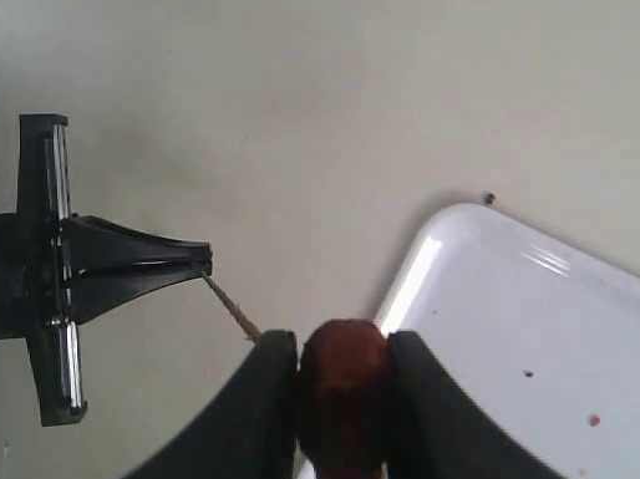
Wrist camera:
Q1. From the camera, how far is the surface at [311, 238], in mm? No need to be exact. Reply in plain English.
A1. The distance from the camera to the surface at [311, 238] is 395 mm.

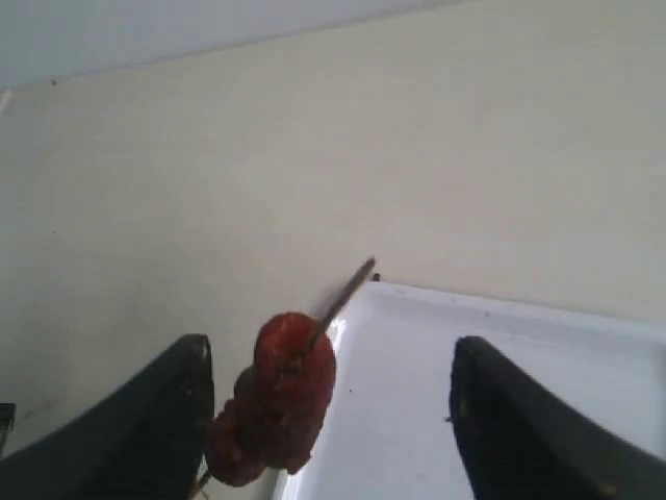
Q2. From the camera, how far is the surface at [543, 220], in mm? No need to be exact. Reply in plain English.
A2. The distance from the camera to the surface at [543, 220] is 270 mm.

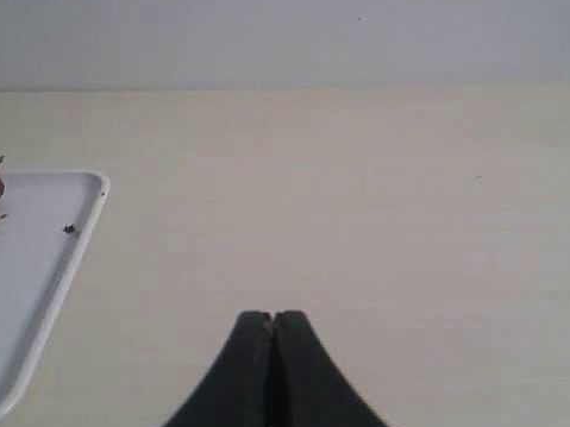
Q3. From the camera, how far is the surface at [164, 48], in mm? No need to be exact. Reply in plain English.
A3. The distance from the camera to the surface at [164, 48] is 635 mm.

